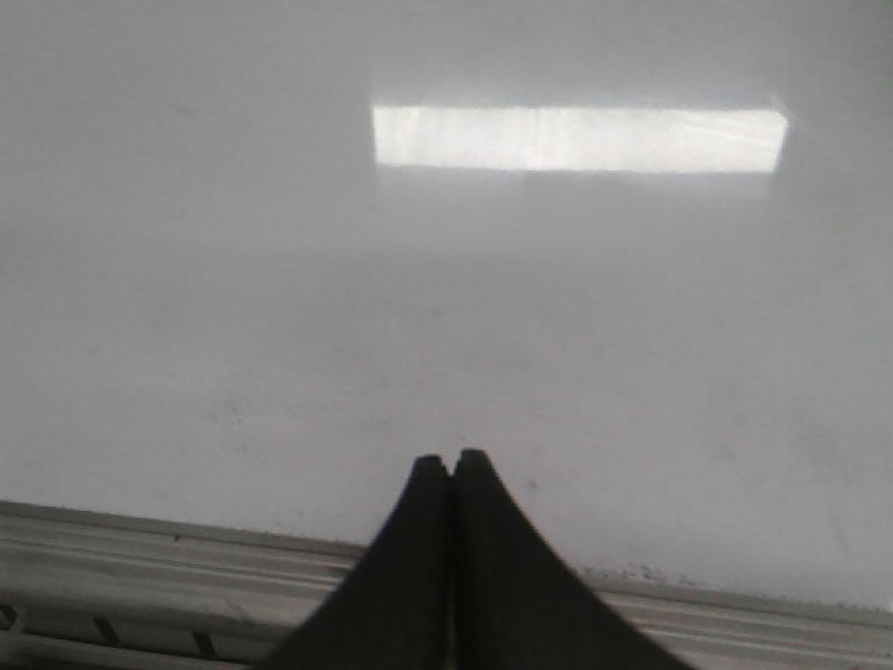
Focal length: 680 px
Q1. Starting at the board located at (x=211, y=278) in the picture, would you move down or up to reach the rectangular glare?
1: up
2: down
A1. 1

Q2. Robot gripper fingers open to 0.026 meters: is the rectangular glare too wide to fit between them?
1: Yes
2: No
A2. 2

Q3. The board located at (x=211, y=278) is where the rectangular glare has to end up. Which way does it move, left or right?
1: right
2: left
A3. 2

